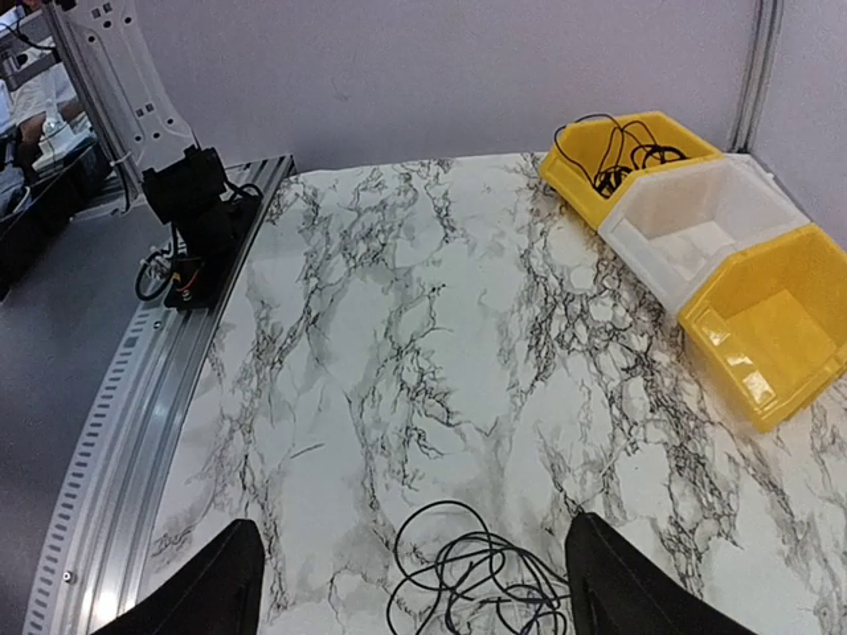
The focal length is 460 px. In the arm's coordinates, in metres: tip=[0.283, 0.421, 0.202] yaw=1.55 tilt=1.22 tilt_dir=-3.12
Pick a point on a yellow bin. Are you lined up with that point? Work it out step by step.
Yellow bin: pixel (765, 323)
Where the gripper would land, going straight down: (455, 621)
Offset right in the image ≈ 0.306 m
Offset up in the image ≈ 0.194 m
Image right, in the arm's axes = (cos(yaw), sin(yaw)) = (cos(1.55), sin(1.55)) = (0.021, 1.000)
Image up, in the arm's axes = (-sin(yaw), cos(yaw)) = (-1.000, 0.021)
Move = offset right × image right + offset up × image up = 0.306 × (0.021, 1.000) + 0.194 × (-1.000, 0.021) = (-0.188, 0.310) m
Target = tip + move = (0.283, 0.421) + (-0.188, 0.310) = (0.095, 0.731) m
Length of the move = √((-0.188)² + 0.310²) = 0.363 m
Lined up (within 0.02 m)? 0.363 ≥ 0.02, so no
